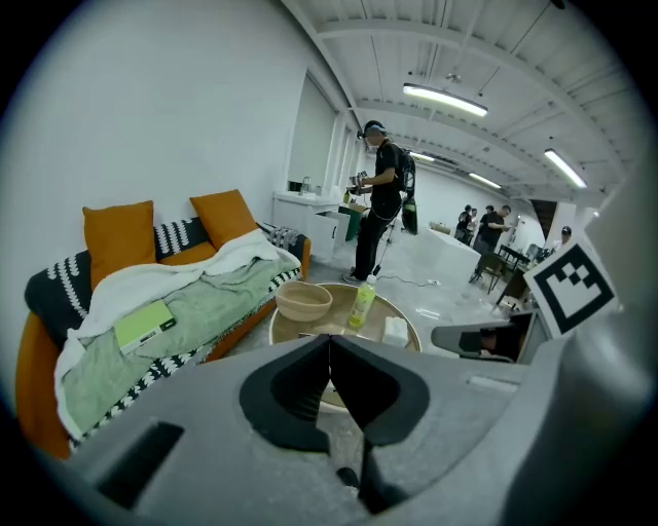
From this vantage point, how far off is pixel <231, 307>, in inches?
23.6in
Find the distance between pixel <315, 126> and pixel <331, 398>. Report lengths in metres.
3.033m
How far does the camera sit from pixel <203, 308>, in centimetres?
54.0cm
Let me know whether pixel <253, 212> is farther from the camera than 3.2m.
No
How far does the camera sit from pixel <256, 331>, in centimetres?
94.7cm
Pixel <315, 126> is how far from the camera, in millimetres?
2018mm
